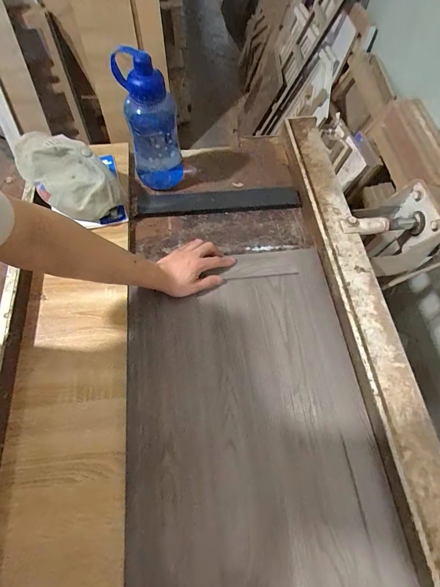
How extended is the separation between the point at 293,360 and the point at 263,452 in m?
0.16

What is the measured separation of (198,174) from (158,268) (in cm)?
32.0

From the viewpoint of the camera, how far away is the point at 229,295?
64.6cm

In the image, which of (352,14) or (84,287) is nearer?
(84,287)

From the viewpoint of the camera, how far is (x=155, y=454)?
0.52m

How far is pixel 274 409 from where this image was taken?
1.803 ft

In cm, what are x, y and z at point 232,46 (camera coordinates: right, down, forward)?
(7.8, -155.8, 211.6)

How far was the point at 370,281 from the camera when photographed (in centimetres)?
64.6

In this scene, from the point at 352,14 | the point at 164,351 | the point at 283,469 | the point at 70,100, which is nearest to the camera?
the point at 283,469

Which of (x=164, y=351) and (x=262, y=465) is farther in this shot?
(x=164, y=351)

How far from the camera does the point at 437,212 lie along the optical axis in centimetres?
69.8

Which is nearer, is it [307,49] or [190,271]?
[190,271]

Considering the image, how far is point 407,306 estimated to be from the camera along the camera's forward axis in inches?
45.80

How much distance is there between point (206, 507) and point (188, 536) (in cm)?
4.3

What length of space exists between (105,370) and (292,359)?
321 mm

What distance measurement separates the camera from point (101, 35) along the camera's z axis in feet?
3.81

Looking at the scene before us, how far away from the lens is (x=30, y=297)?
61.1cm

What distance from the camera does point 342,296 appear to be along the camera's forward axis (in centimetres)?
61.0

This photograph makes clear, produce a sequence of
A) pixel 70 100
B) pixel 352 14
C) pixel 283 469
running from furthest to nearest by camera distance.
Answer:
1. pixel 70 100
2. pixel 352 14
3. pixel 283 469

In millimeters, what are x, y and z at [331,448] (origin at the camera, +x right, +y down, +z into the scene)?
(172, 238, 514)

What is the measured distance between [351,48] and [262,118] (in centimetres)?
78.2

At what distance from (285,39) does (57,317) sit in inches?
62.78

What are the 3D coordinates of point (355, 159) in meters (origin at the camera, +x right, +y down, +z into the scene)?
(0.460, -0.456, 1.136)
